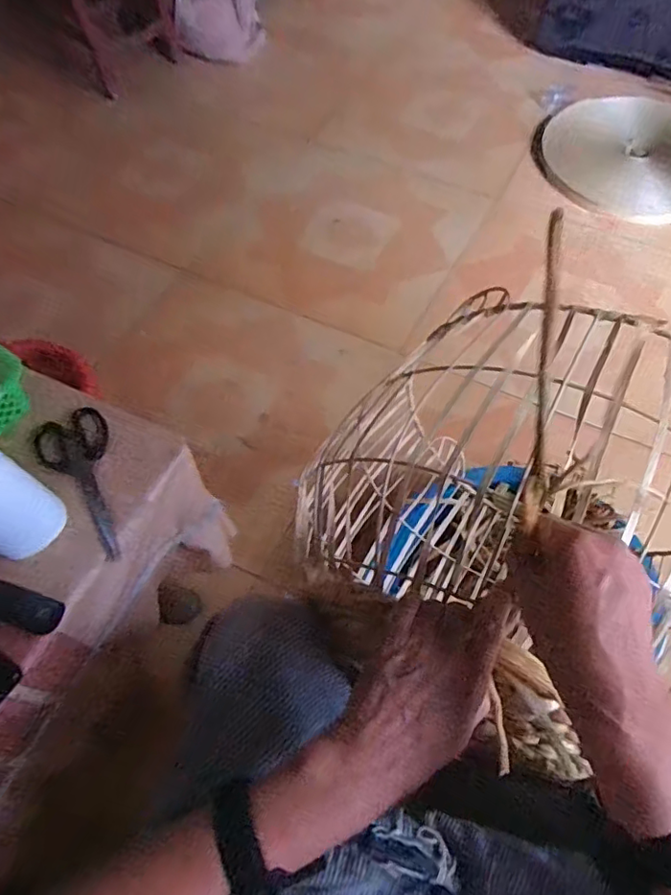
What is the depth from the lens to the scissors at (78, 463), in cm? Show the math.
Edges: (93, 408), (107, 559)
Physical span across the line of sight: about 16.8 cm
Span in pixels = sqrt((107 - 93)^2 + (559 - 408)^2) = 152 px
Focal length: about 560 px
Depth = focal length * physical span / span in pixels = 560 * 16.8 / 152 = 61.9 cm
